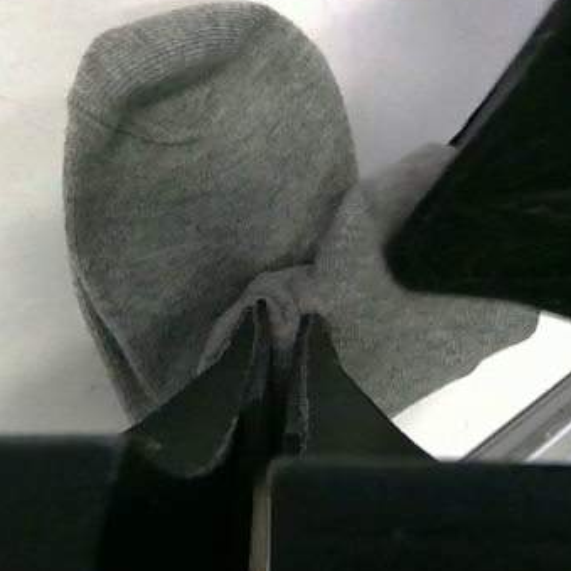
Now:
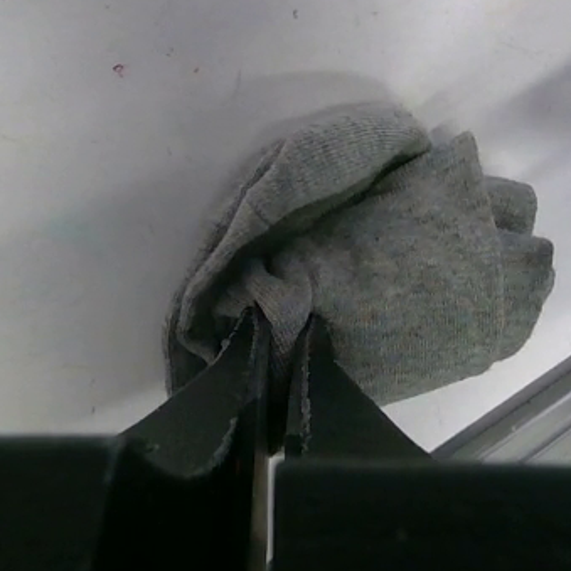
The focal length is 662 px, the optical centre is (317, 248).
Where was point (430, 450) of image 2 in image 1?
[461, 456]
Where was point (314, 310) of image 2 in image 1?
moved
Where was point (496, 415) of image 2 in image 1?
[526, 418]
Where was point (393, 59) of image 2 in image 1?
[363, 39]
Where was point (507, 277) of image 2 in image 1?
hidden
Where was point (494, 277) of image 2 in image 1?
hidden
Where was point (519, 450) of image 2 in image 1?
[559, 459]
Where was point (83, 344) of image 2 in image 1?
[81, 311]
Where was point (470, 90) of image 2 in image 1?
[441, 71]
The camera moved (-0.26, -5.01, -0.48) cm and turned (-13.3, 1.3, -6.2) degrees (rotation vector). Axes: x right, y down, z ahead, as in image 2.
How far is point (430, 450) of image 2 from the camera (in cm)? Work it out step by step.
In image 1: (461, 456)
Lens distortion: small
With the camera's turn undone = (461, 456) rotated by (13.3, -1.3, 6.2) degrees = (425, 308)
Disparity in y = 308 - 450 = -142 px
Pixels from centre = 308 - 248 = 60 px
Depth = (focal length × move down - pixels from centre × move ahead) / disparity = (662 × (-5.01) - 60 × (-0.48)) / (-142) = (-3316.62 - (-28.8)) / (-142) = -3287.82 / (-142) = 23.2 cm
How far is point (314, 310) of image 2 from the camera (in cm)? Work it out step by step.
In image 1: it moved, so can't triangulate
Depth ≈ 14.6 cm
